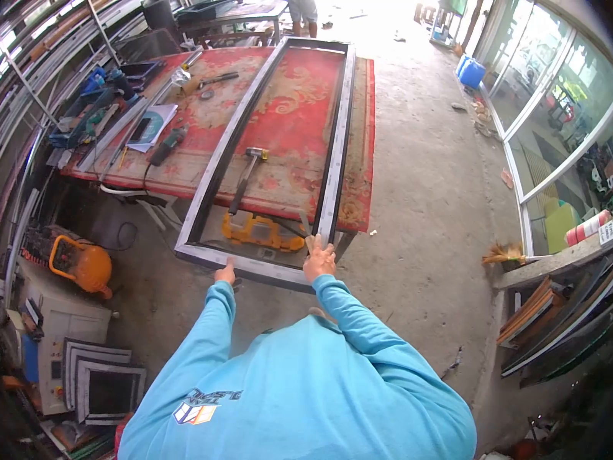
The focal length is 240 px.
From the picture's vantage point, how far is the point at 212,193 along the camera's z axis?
79.8cm

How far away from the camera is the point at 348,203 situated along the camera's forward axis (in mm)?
813

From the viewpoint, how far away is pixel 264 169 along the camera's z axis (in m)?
0.85

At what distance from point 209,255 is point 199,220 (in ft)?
0.46

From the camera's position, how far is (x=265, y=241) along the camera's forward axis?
1.32 meters

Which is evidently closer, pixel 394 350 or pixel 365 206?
pixel 394 350

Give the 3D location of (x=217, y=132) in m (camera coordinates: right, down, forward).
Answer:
(-0.397, -0.436, 0.933)

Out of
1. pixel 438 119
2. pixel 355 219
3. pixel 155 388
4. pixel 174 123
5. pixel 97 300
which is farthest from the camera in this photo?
pixel 438 119

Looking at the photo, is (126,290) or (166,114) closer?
(166,114)

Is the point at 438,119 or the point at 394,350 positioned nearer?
the point at 394,350

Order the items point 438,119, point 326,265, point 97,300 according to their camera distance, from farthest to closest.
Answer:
point 438,119, point 97,300, point 326,265

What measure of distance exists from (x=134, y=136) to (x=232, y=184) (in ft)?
2.27

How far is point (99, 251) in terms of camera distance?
1.11 metres

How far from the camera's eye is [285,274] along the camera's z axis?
2.256 feet

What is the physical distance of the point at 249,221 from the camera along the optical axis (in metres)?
1.29

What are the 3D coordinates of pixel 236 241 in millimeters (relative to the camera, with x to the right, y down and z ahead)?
(-419, 68, 1371)

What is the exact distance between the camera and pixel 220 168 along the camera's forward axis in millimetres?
824

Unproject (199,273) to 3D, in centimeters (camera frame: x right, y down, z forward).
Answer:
(-72.4, 30.5, 146.7)

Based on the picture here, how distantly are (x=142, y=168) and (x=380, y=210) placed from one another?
4.825ft

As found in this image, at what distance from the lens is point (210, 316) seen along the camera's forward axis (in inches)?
18.35

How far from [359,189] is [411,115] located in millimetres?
1763

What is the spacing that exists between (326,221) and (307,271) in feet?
0.60

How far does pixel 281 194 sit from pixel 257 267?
283 mm
